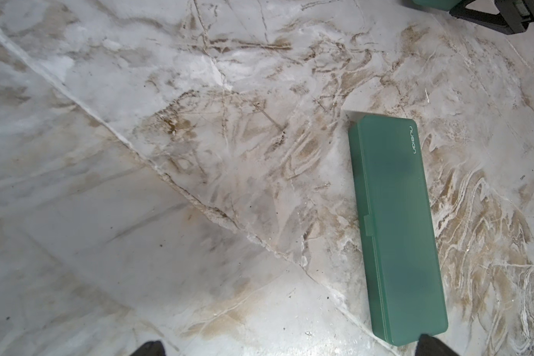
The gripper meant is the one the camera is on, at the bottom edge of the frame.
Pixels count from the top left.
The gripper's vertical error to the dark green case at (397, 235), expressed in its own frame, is 41 mm down.
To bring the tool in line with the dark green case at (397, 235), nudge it right.
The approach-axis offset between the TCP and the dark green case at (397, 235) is 135 mm.
